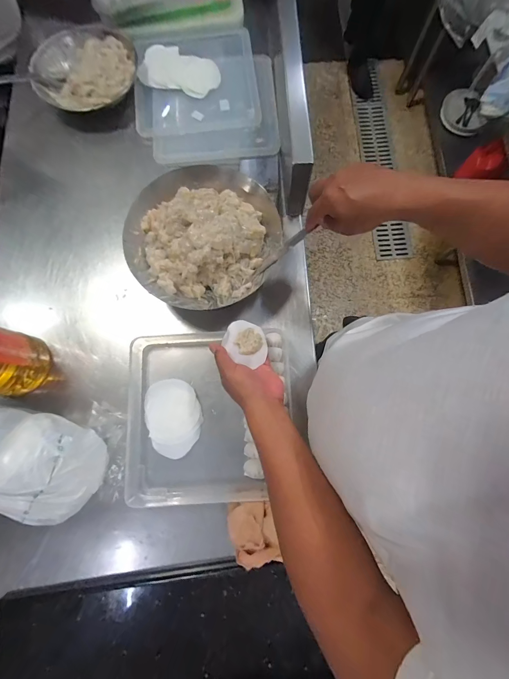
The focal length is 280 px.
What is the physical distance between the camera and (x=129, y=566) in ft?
1.594

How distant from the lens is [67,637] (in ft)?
1.435

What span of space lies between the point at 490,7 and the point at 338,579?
5.946ft

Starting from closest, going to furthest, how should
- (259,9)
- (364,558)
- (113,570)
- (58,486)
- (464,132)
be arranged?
(364,558), (58,486), (113,570), (259,9), (464,132)

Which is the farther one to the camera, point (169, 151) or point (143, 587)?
point (169, 151)

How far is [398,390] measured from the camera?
0.247m

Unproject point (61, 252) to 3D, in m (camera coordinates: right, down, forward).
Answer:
(-0.421, -0.190, 0.608)

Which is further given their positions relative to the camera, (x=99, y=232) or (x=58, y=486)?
(x=99, y=232)

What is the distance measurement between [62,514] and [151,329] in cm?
33.7

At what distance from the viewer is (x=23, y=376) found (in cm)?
53.0

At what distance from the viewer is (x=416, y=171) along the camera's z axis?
1.632 metres

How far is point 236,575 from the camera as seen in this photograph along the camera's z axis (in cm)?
46.0

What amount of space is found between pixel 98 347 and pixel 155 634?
49.6 centimetres

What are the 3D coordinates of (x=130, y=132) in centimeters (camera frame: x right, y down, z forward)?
(-29.4, -49.1, 66.2)

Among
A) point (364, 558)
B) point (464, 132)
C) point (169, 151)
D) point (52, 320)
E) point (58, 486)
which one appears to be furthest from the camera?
point (464, 132)

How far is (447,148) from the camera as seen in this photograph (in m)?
1.502

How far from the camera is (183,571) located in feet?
1.561

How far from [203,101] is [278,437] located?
0.787 meters

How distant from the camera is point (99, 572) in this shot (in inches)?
18.91

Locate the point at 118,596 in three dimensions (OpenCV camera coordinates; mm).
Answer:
(-226, 425, 462)

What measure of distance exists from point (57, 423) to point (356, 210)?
562 millimetres

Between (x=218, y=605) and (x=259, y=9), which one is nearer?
(x=218, y=605)

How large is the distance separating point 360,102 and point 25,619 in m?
2.465
